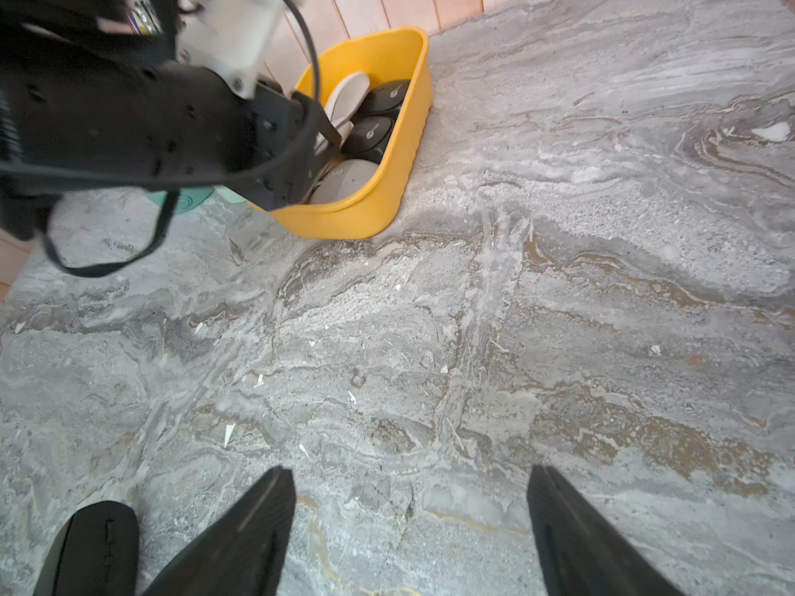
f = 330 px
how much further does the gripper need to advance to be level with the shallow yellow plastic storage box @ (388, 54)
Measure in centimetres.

41.5

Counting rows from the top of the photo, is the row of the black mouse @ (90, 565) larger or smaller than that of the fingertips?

larger

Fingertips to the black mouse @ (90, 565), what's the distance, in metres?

0.312

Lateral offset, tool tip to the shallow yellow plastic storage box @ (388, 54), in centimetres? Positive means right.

-3.4

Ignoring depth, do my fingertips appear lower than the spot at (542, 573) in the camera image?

no

